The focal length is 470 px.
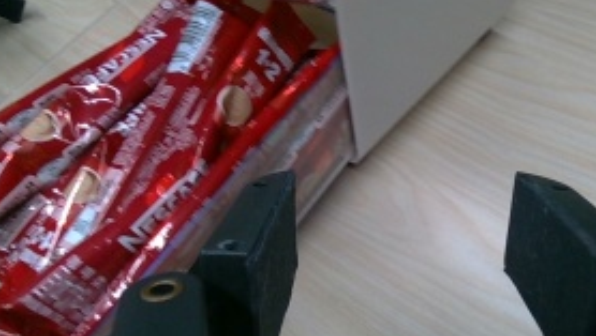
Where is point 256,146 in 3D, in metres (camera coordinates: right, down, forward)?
(-0.014, -0.008, 0.169)

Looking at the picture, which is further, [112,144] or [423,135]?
[423,135]

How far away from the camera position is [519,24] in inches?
11.44

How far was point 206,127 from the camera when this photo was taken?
174 mm

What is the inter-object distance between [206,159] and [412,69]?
107 millimetres

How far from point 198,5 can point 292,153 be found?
74 mm

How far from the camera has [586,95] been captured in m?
0.245

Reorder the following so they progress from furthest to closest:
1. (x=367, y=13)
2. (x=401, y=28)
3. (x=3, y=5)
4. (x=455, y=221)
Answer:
1. (x=3, y=5)
2. (x=455, y=221)
3. (x=401, y=28)
4. (x=367, y=13)

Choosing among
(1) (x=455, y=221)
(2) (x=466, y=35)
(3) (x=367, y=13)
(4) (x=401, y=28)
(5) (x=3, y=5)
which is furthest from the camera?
(5) (x=3, y=5)

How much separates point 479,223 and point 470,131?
0.191 feet

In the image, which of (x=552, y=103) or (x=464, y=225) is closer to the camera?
(x=464, y=225)

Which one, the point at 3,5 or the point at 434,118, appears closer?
the point at 434,118

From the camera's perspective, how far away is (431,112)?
0.847 ft

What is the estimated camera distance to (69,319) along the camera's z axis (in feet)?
0.521

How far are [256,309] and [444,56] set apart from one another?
200mm

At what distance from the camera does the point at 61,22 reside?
1.270 feet

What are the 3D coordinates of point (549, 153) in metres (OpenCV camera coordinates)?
(0.130, -0.008, 0.227)

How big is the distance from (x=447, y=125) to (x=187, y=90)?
5.53 inches

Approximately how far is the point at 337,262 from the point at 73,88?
13.5 centimetres

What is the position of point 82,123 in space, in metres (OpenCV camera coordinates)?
(-0.086, -0.018, 0.201)

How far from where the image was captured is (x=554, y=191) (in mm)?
87

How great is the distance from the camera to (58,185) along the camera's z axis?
19.8 centimetres

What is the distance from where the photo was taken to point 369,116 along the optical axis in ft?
0.687
